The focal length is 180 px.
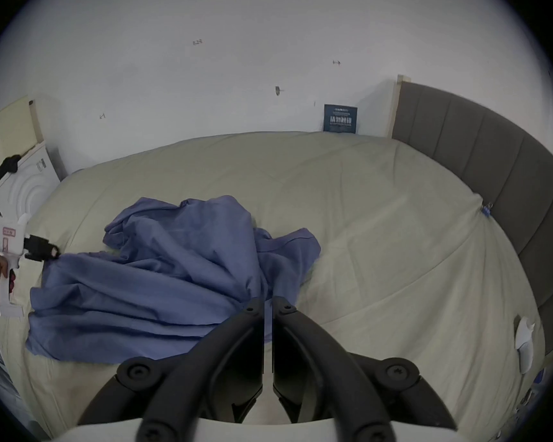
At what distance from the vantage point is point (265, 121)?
775mm

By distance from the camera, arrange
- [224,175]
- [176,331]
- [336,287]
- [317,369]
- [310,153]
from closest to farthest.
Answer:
[317,369] < [176,331] < [336,287] < [224,175] < [310,153]

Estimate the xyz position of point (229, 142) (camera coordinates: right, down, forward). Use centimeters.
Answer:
(-17.6, -29.7, 63.2)

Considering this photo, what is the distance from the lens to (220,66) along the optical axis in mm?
579

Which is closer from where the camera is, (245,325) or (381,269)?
(245,325)

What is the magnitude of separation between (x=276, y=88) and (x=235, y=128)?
10.45 inches

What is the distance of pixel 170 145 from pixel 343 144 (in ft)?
2.406

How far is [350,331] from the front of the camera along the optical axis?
17.6 cm

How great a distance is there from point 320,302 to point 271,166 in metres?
0.353

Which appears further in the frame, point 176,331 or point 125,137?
point 125,137

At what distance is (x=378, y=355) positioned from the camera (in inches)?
5.86

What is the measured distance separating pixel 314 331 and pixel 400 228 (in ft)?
0.980

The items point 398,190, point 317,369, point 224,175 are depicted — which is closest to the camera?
point 317,369

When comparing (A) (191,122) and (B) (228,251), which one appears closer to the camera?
(B) (228,251)

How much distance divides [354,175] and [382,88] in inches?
27.02

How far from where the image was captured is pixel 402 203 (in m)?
0.328

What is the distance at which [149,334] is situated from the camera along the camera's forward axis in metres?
0.151

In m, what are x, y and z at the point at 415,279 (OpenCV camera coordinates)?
(0.205, 0.085, 0.210)

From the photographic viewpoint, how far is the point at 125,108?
605mm

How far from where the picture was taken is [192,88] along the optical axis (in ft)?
2.061

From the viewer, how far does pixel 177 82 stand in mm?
592

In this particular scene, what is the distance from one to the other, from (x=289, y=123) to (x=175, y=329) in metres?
0.876

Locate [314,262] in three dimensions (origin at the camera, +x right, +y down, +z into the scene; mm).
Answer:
(53, 57, 246)
